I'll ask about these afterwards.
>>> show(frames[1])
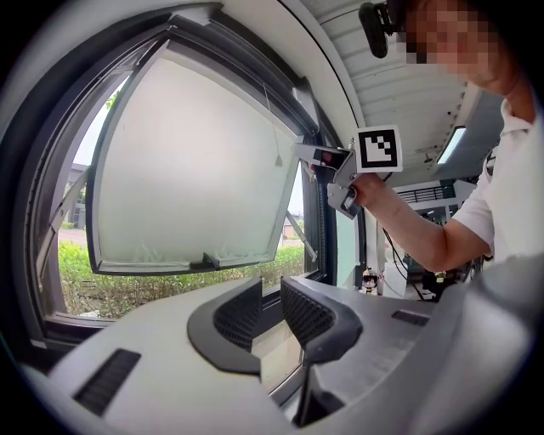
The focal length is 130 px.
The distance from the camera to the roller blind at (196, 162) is 390 millimeters.
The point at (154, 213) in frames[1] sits 328 millimeters from the camera.
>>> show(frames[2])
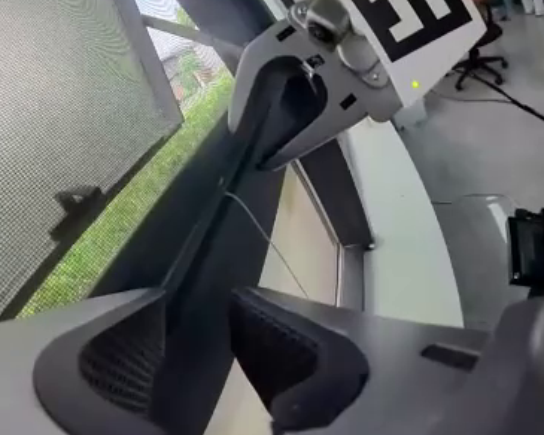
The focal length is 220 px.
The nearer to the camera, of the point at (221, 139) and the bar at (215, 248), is the bar at (215, 248).
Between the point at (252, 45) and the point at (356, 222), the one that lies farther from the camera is the point at (356, 222).
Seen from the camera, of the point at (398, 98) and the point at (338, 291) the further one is the point at (338, 291).
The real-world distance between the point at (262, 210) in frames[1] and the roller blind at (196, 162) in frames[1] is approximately 372 millimeters.
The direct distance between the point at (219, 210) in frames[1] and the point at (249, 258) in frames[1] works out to 292 millimeters.
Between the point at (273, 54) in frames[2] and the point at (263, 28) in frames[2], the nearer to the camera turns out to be the point at (273, 54) in frames[2].
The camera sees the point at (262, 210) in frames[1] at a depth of 651 millimeters.
